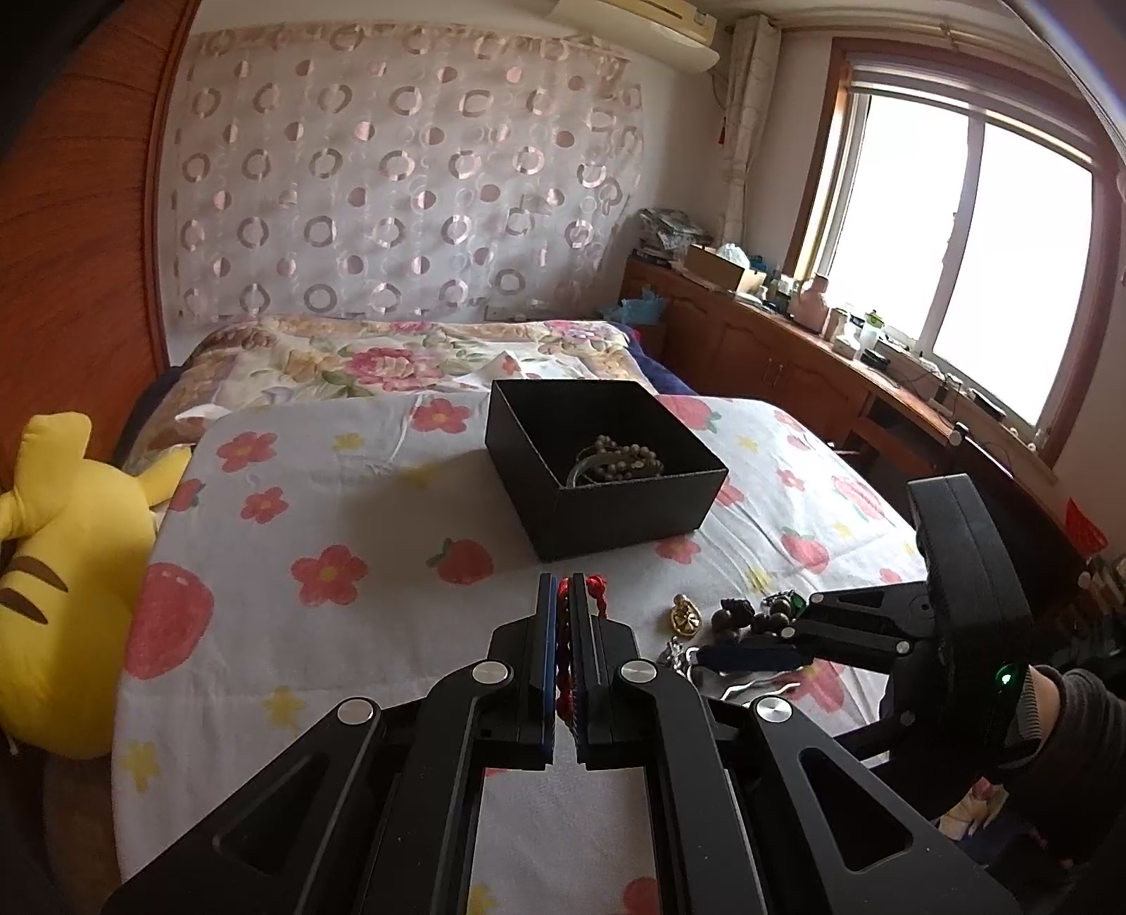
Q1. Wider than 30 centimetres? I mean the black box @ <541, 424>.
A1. no

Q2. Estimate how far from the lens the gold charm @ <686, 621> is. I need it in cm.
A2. The gold charm @ <686, 621> sits about 23.1 centimetres away.

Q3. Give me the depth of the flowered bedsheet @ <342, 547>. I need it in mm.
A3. I'd estimate 229 millimetres.

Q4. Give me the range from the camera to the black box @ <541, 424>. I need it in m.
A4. 0.334 metres, roughly.

